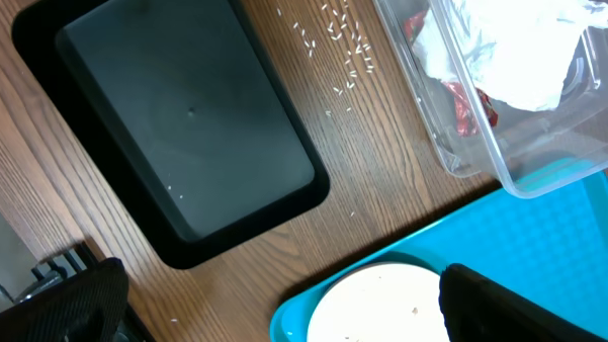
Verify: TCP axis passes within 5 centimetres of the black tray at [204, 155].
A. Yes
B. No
B.

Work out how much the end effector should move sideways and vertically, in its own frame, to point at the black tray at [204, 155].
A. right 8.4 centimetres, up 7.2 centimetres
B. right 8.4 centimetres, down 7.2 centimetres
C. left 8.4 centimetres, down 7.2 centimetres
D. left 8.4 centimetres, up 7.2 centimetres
C.

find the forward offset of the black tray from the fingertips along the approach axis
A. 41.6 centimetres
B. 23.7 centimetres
B.

